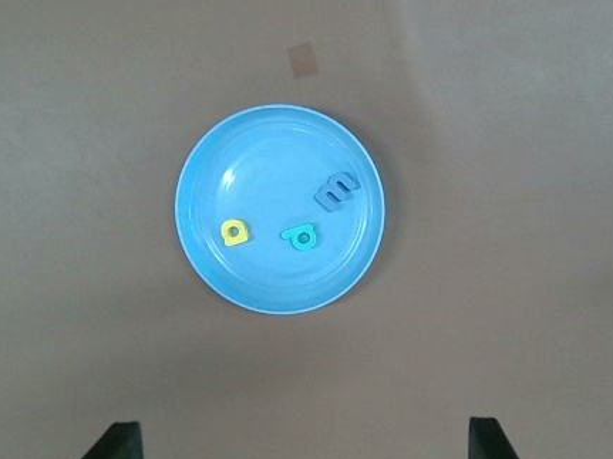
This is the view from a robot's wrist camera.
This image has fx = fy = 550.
the blue plate est. width: 19.8cm.
the blue plate camera range: 53.8cm.
